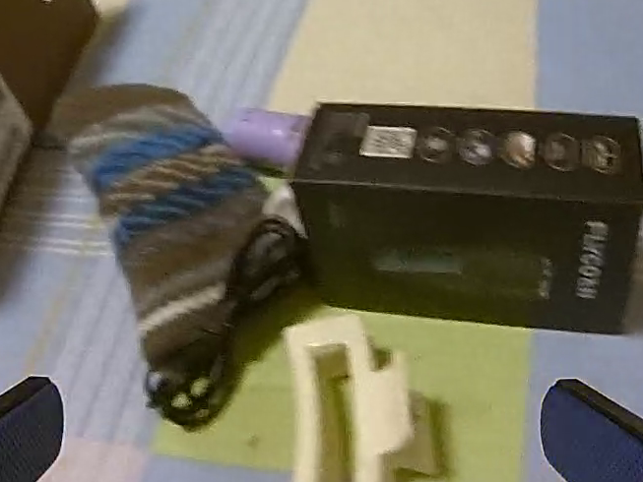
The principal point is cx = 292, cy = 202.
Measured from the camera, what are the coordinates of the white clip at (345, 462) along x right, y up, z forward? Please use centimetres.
[1.5, -9.2, 25.6]
